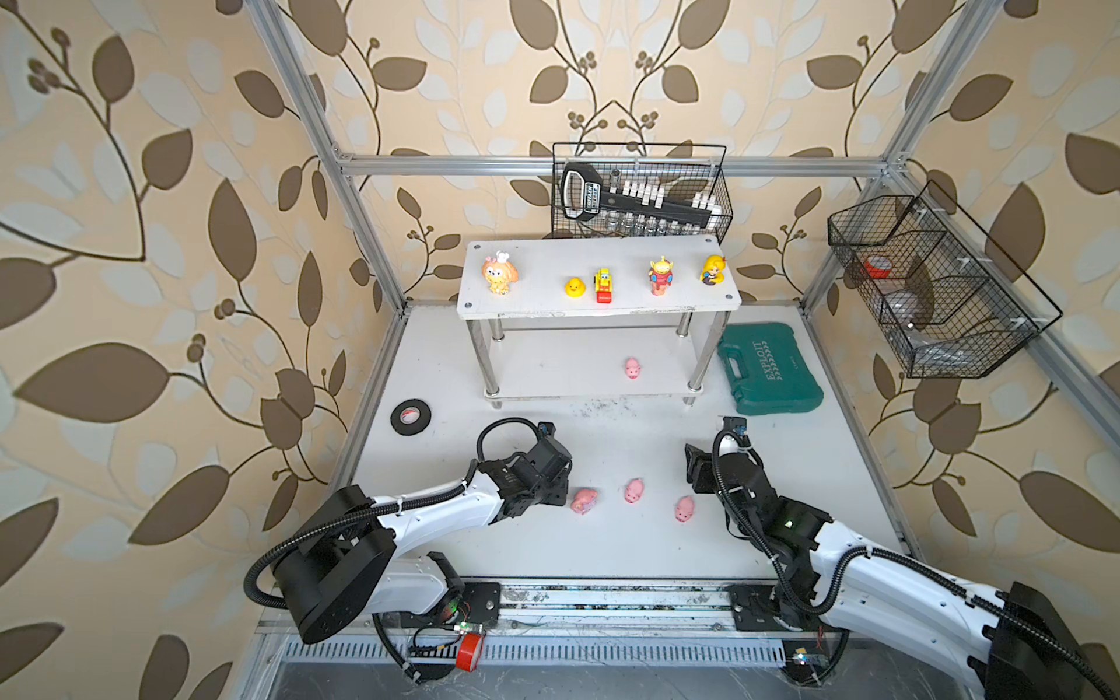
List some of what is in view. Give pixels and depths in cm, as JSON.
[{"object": "alien figure toy", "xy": [661, 275], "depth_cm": 71.7}, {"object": "yellow rubber duck", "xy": [575, 287], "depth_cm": 73.9}, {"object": "yellow red toy car", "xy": [603, 279], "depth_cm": 75.0}, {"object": "pink pig toy", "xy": [632, 368], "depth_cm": 97.6}, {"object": "orange cat toy", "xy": [499, 274], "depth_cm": 72.2}, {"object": "yellow bear toy", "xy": [713, 273], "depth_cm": 76.1}]
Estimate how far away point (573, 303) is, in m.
0.74
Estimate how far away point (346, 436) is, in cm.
101.4
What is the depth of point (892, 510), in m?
0.91
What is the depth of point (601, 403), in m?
1.01
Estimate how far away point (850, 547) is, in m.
0.54
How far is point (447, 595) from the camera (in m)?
0.64
